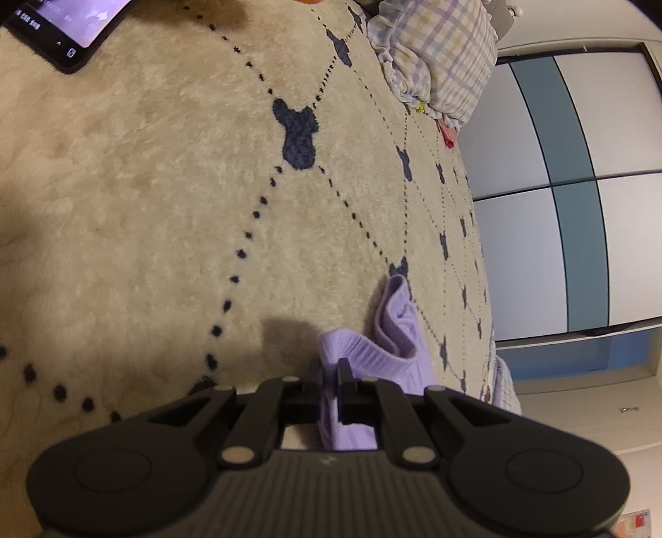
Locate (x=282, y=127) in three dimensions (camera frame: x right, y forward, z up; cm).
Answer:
(-3.3, 20.1, 11.9)

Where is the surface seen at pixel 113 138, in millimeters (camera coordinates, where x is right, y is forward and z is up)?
(-94, 99, 67)

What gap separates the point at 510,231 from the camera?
1.515 meters

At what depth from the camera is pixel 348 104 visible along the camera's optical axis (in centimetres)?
30.3

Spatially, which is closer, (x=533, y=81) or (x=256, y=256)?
(x=256, y=256)

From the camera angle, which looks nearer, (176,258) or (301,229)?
(176,258)

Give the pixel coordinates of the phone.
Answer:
(70,29)

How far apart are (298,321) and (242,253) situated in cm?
5.8

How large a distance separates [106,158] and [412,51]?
2.136 feet

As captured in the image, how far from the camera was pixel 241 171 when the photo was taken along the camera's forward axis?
16.6cm

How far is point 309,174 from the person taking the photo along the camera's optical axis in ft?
0.744

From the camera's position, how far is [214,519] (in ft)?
0.134

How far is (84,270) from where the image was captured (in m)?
0.090

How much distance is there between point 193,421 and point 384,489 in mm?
52

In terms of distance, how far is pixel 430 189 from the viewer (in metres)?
0.568

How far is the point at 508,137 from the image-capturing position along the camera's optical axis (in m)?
1.353

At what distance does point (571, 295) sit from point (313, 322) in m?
1.873

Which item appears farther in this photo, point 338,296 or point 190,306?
point 338,296
